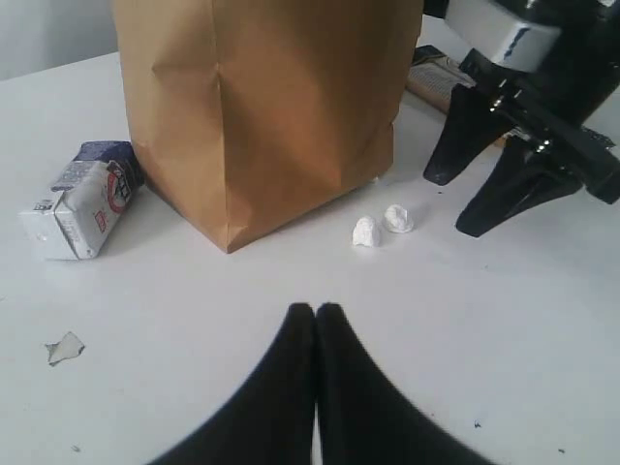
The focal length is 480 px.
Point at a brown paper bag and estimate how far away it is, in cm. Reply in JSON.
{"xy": [263, 108], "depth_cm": 31.4}
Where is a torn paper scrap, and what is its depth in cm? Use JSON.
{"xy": [63, 347], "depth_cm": 30.1}
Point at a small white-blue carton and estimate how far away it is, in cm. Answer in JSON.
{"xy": [81, 200], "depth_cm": 34.4}
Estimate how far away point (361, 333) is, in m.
0.308
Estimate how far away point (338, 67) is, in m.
0.324
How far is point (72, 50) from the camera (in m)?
0.741
